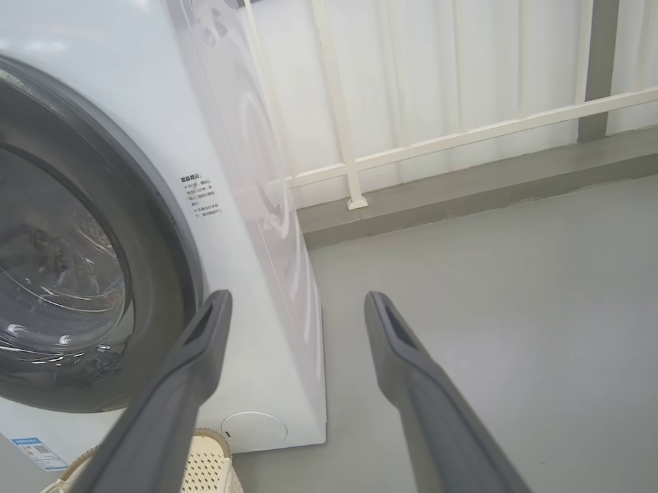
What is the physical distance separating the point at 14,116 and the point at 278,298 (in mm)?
352

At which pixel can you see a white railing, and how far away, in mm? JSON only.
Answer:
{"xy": [465, 135], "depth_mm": 1322}

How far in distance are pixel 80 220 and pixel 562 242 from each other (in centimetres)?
114.1

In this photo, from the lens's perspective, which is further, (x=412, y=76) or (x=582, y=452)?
(x=412, y=76)

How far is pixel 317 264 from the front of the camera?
3.928 ft

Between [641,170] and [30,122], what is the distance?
1.64 meters

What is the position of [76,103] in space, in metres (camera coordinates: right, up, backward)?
(-0.245, 0.141, -0.306)

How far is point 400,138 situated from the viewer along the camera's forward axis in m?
1.34

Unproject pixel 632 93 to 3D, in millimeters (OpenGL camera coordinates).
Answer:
(1052, 532, -1282)

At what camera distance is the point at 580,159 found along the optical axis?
4.285 ft

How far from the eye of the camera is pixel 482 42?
4.021ft

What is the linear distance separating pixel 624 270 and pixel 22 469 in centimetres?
147.6

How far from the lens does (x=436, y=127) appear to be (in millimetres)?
1337

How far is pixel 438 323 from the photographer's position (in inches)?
32.23

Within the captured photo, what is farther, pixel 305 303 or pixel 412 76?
pixel 412 76

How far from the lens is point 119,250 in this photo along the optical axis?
37.8cm

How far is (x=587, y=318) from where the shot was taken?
28.88 inches

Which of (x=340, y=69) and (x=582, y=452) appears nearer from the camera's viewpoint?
(x=582, y=452)
